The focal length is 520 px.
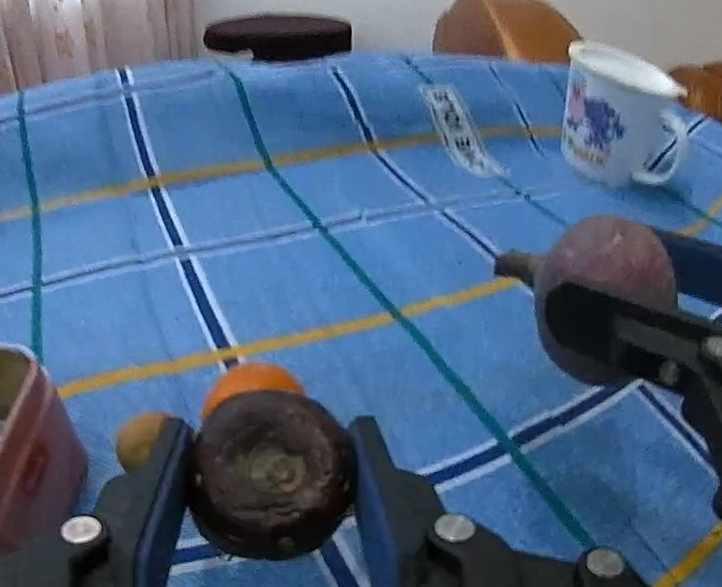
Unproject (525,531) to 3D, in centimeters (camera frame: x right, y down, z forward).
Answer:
(5.7, 7.7, 15.1)

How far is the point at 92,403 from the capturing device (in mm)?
171

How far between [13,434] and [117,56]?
1.982m

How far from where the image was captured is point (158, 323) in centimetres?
20.9

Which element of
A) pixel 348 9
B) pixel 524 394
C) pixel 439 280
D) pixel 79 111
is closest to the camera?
pixel 524 394

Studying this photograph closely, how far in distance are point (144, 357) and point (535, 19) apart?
57.00 inches

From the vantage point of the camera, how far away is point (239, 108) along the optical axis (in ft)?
1.078

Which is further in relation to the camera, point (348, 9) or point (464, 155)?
point (348, 9)

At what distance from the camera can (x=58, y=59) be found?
126.2 cm

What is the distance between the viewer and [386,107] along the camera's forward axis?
1.198ft

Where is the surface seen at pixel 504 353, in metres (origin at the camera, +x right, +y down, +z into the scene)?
(0.063, 0.026, 0.216)

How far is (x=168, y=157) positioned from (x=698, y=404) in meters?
0.312

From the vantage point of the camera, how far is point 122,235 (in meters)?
0.259

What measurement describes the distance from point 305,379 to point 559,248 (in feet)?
0.350

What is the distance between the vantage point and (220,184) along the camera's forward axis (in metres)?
0.308

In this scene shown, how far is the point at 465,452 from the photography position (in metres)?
0.175

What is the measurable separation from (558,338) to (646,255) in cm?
3.3

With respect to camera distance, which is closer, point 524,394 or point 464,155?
point 524,394

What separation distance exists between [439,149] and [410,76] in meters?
0.066

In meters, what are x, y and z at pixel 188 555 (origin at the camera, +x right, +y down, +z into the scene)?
(-0.049, 0.079, 0.132)

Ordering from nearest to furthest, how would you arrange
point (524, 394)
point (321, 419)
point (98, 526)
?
point (98, 526), point (321, 419), point (524, 394)

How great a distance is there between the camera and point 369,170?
13.29 inches

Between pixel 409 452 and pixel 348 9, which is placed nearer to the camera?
pixel 409 452
